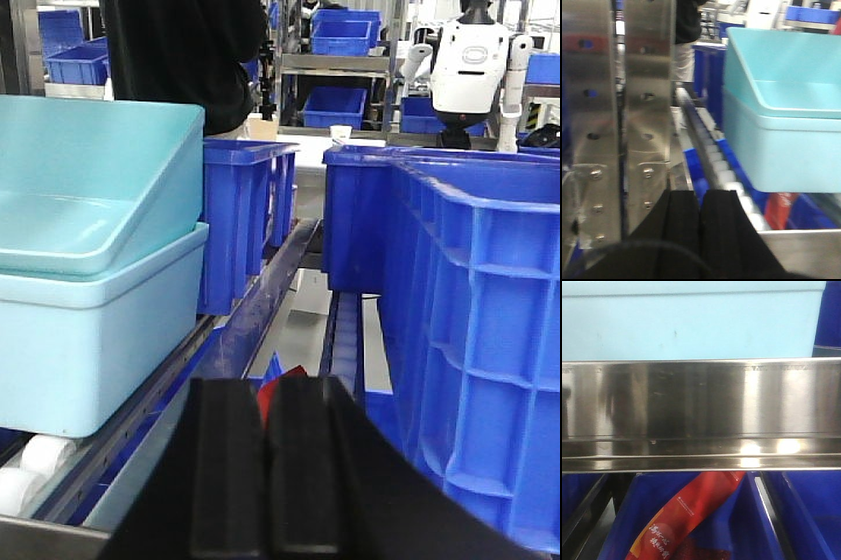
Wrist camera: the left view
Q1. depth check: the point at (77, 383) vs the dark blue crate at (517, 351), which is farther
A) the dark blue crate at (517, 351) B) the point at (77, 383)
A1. B)

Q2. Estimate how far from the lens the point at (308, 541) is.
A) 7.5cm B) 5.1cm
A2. A)

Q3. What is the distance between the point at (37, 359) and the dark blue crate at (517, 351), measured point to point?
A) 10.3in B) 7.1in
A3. A)

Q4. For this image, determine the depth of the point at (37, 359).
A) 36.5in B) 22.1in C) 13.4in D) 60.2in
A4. C)

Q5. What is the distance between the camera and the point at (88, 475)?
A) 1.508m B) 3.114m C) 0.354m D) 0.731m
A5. C)

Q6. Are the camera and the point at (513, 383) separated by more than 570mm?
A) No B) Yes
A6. A)

